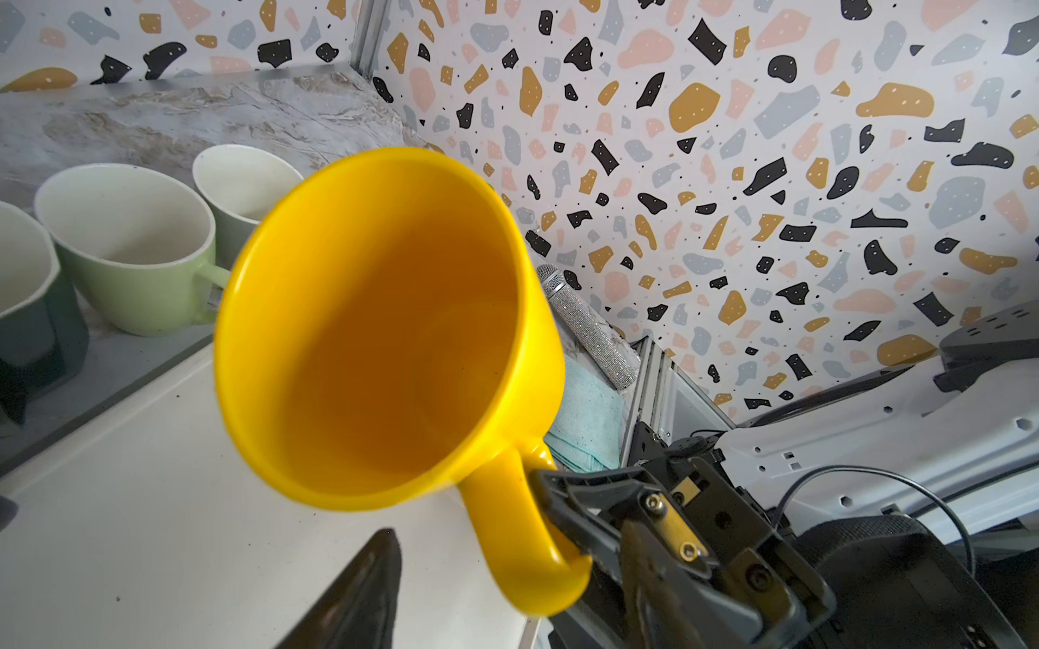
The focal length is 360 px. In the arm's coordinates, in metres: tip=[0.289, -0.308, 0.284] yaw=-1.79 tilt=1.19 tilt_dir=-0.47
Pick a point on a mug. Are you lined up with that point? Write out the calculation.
Mug: at (131, 226)
Where the gripper would land if lowered vertically: (510, 552)
Offset right in the picture ≈ -0.207 m
Offset up in the picture ≈ 0.214 m
Picture right, in the arm's axes = (cos(yaw), sin(yaw)) = (cos(-1.79), sin(-1.79)) = (-0.217, -0.976)
Picture up, in the arm's axes = (-sin(yaw), cos(yaw)) = (0.976, -0.217)
Move = offset right × picture right + offset up × picture up = -0.207 × (-0.217, -0.976) + 0.214 × (0.976, -0.217) = (0.254, 0.156) m
Target = tip + move = (0.289, -0.308) + (0.254, 0.156) = (0.543, -0.152) m
Distance to move = √(0.254² + 0.156²) = 0.298 m
Lined up (within 0.02 m)? 0.298 ≥ 0.02, so no
